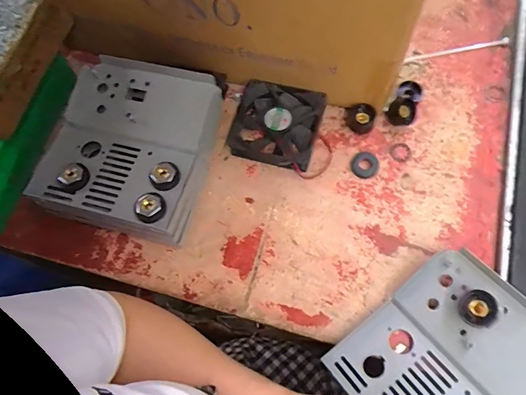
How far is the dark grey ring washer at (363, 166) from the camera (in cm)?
46.1
